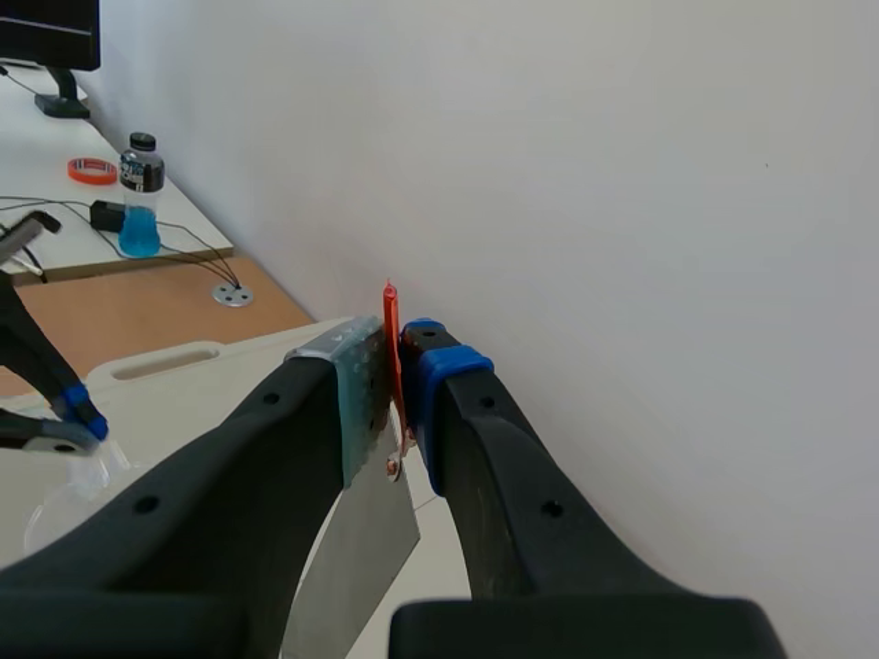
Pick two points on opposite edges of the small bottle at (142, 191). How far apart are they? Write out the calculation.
Actual size ≈ 22.6 cm
Opposite edges: (142, 133), (142, 256)
Size in pixels = 256 − 133 = 123 px
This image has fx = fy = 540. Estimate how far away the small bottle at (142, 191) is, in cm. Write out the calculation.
Depth = focal length × actual size / size in pixels = 540 × 22.6 / 123 = 99.2 cm
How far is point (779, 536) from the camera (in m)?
0.577
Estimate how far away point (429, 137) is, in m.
0.757
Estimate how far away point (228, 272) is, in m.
1.074
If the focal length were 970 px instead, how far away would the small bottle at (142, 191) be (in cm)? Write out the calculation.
Depth = focal length × actual size / size in pixels = 970 × 22.6 / 123 = 178.2 cm
